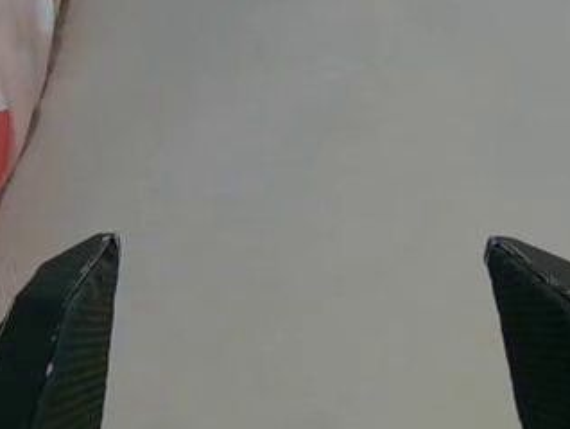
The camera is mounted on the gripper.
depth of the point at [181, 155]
Estimated at 53 centimeters.
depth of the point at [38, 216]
Estimated at 52 centimeters.
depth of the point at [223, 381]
Estimated at 41 centimeters.
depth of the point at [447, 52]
Estimated at 55 centimeters.
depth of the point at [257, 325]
Estimated at 43 centimeters.
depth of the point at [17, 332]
Estimated at 8 centimeters.
